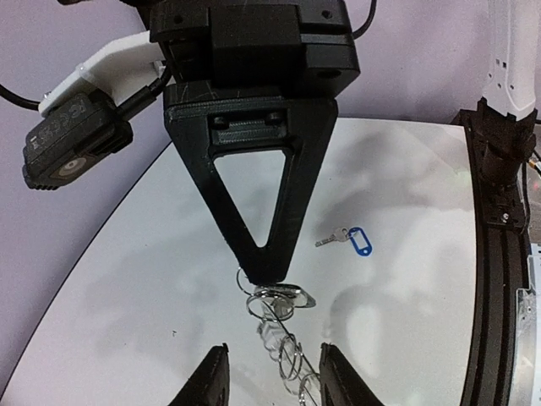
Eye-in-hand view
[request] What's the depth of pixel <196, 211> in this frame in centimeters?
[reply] 52.9 centimetres
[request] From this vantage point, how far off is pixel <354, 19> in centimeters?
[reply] 46.7 centimetres
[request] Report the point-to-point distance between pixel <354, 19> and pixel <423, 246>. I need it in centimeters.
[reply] 43.2 centimetres
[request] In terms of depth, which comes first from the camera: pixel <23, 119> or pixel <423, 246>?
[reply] pixel <423, 246>
